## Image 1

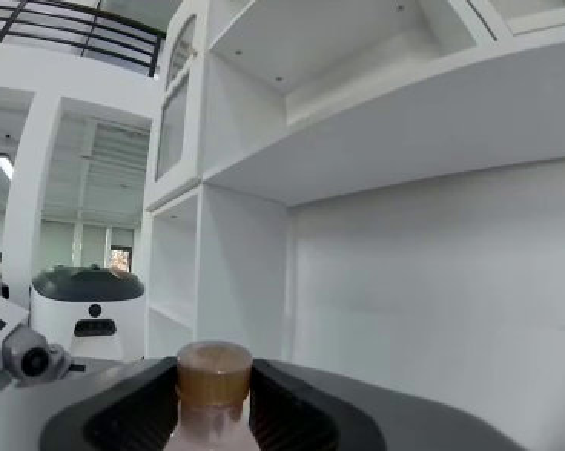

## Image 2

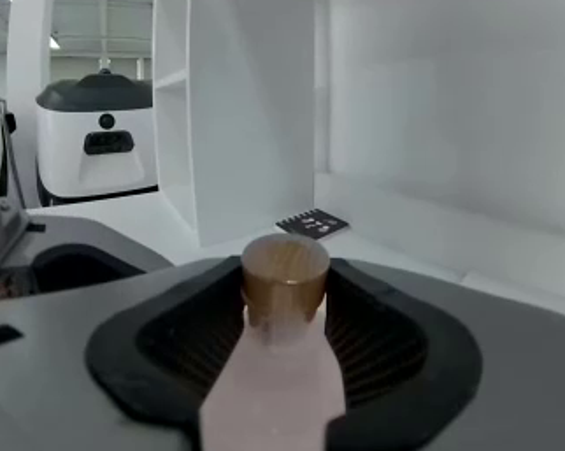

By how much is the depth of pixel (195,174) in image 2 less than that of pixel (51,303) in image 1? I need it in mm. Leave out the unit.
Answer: 194
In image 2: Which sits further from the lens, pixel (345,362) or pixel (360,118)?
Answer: pixel (360,118)
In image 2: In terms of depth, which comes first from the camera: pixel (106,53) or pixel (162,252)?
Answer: pixel (162,252)
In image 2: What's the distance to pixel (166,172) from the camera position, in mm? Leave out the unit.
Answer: 574
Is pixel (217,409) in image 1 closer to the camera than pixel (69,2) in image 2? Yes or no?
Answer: yes
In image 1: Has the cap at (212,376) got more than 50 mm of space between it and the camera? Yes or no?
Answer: yes
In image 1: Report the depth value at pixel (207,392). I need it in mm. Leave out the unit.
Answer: 74
